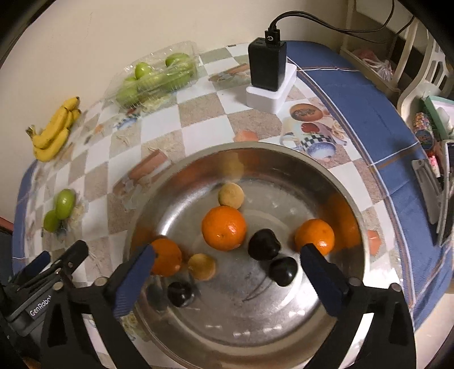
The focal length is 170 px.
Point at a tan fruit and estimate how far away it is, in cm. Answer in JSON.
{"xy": [230, 195], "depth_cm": 16.0}
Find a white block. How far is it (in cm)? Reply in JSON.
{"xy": [264, 100], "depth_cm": 19.9}
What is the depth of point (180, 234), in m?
0.173
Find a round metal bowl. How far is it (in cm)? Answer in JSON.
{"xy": [241, 320], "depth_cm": 13.7}
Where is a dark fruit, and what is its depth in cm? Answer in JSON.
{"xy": [264, 243], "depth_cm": 13.9}
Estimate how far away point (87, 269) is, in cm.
17.5
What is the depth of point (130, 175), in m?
0.211
